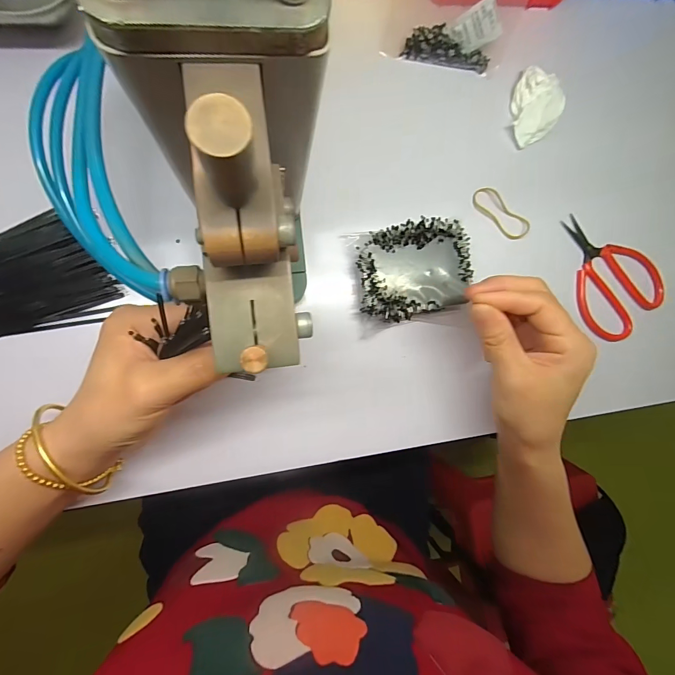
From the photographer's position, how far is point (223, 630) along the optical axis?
22.5 cm

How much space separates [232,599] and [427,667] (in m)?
0.132

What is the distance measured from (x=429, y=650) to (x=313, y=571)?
12.6 centimetres

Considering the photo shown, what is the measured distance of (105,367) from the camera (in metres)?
0.194

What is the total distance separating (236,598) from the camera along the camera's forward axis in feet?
0.848

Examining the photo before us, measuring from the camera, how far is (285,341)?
13.3cm

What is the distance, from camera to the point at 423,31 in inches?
11.50

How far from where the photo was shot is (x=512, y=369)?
23.5 cm

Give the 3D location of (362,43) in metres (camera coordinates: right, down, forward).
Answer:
(0.020, -0.232, 0.293)

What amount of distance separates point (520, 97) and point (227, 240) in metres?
0.325

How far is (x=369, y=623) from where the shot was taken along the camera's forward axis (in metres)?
0.235

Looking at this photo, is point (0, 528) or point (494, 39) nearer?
point (0, 528)

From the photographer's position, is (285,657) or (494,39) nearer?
(285,657)

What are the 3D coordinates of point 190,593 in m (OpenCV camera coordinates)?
(-0.103, 0.180, 0.261)

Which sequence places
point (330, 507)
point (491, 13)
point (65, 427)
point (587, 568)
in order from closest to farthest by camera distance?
point (65, 427) → point (491, 13) → point (587, 568) → point (330, 507)

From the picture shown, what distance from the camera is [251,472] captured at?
11.70 inches

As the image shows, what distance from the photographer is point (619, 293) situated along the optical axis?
13.18 inches

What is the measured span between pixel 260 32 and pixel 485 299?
18.4 cm

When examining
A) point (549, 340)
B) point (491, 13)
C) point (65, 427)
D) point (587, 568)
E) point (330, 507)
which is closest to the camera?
point (65, 427)

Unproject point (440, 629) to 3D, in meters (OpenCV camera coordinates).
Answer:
(0.064, 0.182, 0.231)

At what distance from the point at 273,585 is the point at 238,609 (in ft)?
0.128

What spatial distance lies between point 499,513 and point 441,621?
122 millimetres

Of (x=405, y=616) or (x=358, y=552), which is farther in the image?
(x=358, y=552)
